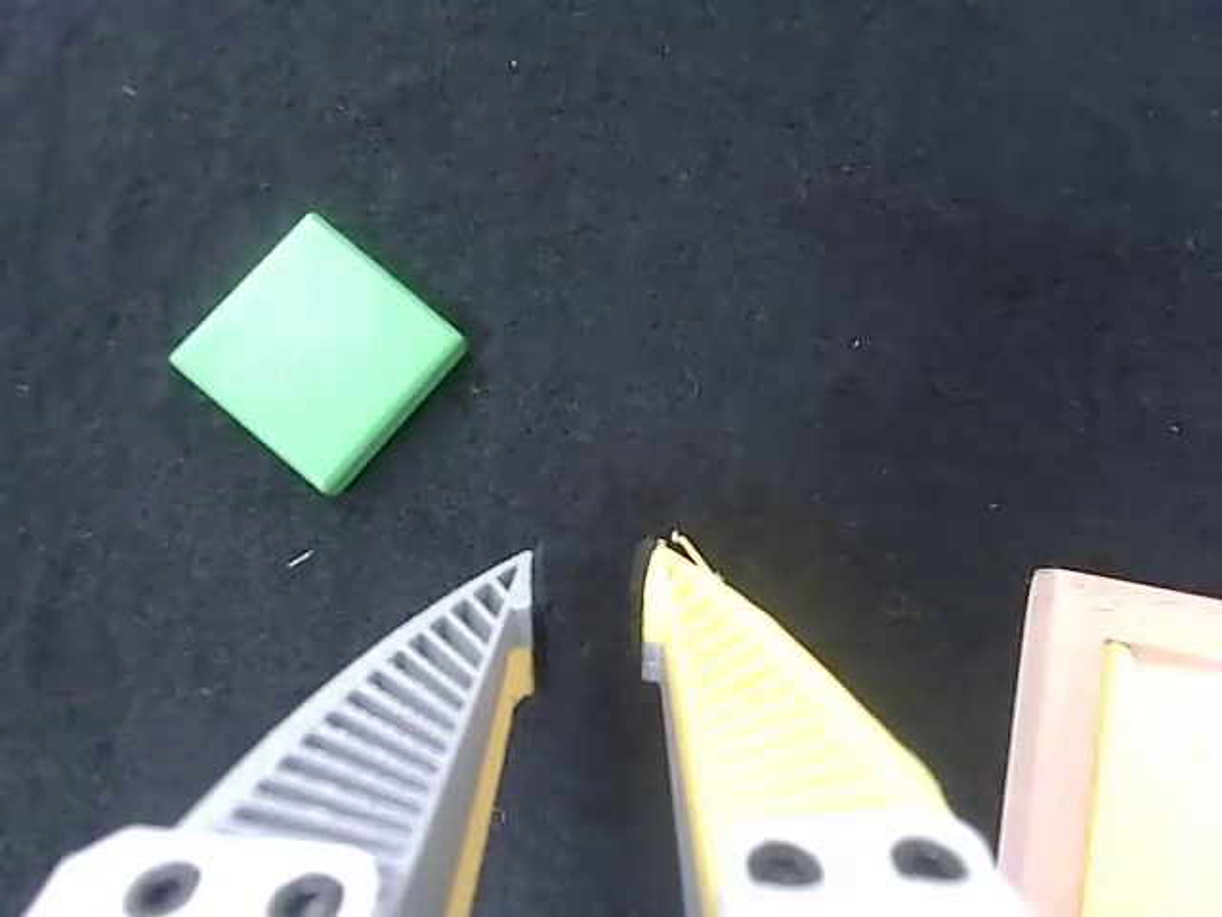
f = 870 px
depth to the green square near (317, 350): 5.5 in
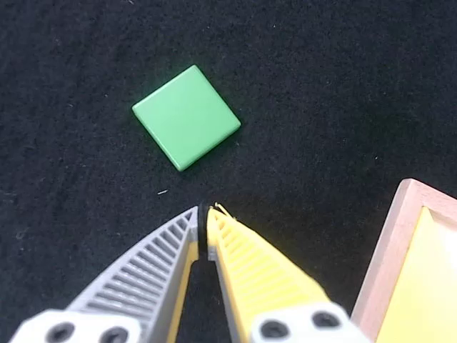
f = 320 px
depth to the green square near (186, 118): 5.7 in
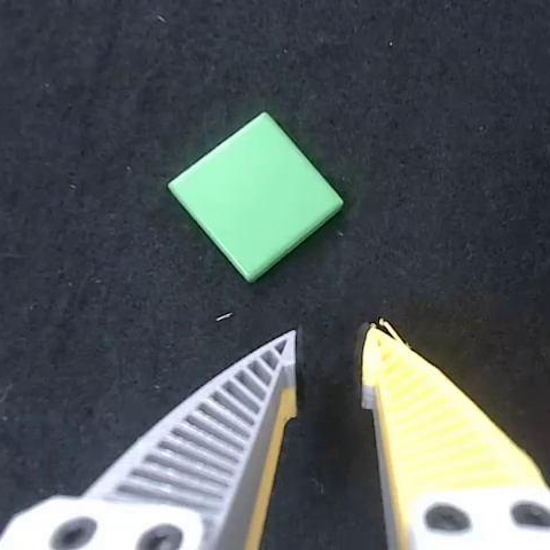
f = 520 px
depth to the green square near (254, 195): 5.5 in
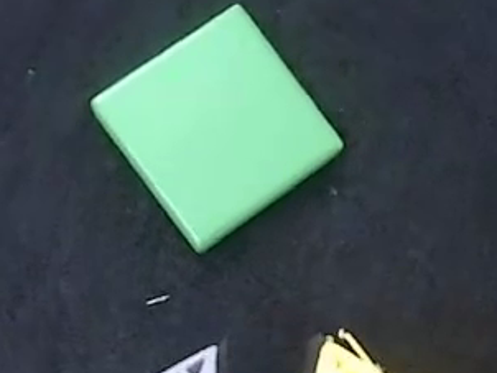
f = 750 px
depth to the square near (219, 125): 5.6 in
